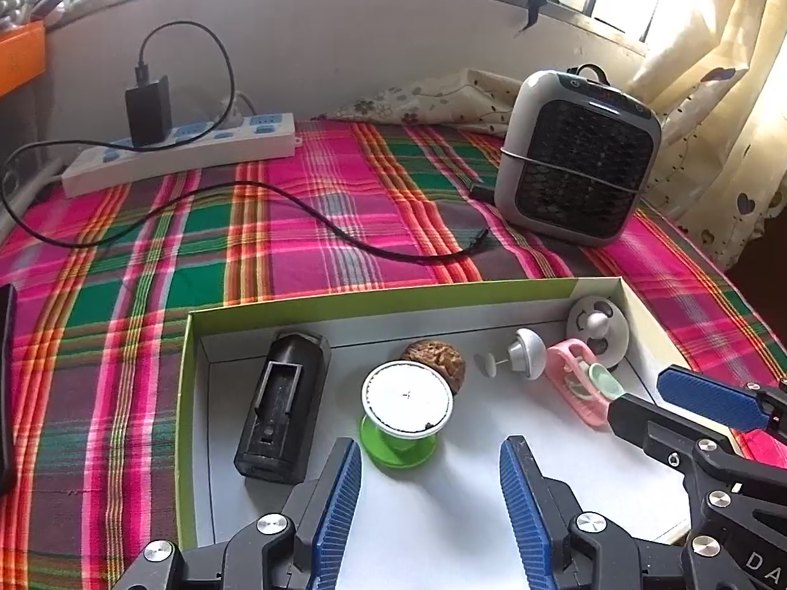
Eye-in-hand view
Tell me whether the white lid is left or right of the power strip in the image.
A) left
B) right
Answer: B) right
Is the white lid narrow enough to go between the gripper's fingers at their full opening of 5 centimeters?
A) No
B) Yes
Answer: B) Yes
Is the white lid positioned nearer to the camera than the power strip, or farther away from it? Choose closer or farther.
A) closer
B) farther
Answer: A) closer
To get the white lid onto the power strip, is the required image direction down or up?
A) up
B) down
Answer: A) up
